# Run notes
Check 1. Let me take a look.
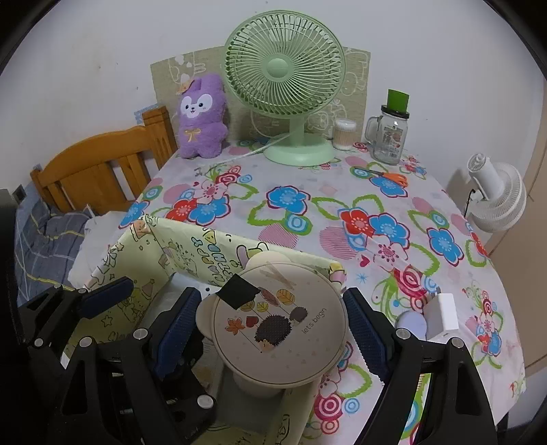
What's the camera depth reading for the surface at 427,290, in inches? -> Around 8.4 in.
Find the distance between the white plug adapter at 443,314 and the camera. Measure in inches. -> Around 6.1 in.
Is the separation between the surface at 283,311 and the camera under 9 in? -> Yep.
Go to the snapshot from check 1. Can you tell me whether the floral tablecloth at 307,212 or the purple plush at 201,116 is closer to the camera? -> The floral tablecloth.
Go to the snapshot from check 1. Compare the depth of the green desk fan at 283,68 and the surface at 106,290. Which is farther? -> The green desk fan at 283,68.
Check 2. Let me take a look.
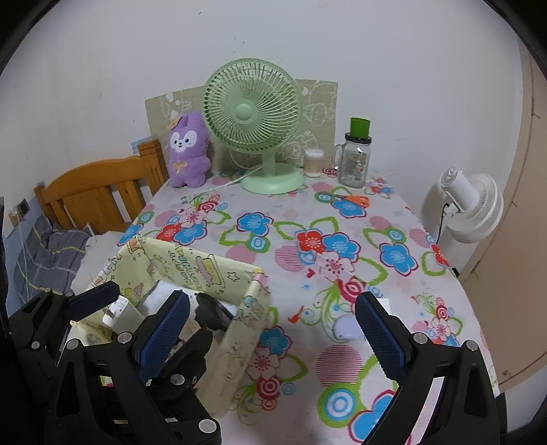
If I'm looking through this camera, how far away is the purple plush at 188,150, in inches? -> Around 20.3 in.
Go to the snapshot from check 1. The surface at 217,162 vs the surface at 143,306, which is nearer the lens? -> The surface at 143,306.
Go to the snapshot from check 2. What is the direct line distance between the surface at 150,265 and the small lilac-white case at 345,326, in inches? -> Around 11.3 in.
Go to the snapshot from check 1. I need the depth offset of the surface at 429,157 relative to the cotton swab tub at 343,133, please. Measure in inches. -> Around 3.1 in.
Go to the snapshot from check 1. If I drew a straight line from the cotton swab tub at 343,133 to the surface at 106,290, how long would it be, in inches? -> Around 21.5 in.
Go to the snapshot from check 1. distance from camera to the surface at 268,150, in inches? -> Around 18.3 in.
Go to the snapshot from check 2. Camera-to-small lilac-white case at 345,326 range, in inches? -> Around 9.3 in.
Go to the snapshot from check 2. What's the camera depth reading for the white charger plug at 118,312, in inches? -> Around 7.8 in.
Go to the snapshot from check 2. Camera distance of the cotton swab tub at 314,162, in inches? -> Around 22.1 in.
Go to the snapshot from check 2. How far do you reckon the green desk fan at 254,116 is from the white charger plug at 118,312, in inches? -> Around 15.5 in.
